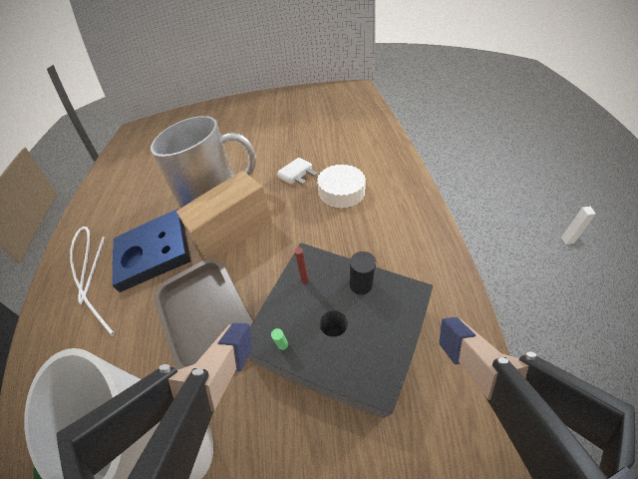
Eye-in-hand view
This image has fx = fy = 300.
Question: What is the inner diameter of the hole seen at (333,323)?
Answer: approx. 22 mm

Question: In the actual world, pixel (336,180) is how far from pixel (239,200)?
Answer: approx. 124 mm

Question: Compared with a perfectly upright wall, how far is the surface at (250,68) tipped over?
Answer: approx. 0°

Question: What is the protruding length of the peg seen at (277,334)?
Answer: approx. 22 mm

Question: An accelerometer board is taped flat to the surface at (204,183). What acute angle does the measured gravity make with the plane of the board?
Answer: approx. 0°

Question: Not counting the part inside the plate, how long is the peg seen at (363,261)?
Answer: approx. 34 mm

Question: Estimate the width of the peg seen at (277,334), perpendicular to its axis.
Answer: approx. 8 mm

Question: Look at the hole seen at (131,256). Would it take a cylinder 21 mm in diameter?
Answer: yes

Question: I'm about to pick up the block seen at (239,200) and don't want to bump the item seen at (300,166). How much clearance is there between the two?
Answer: approx. 53 mm

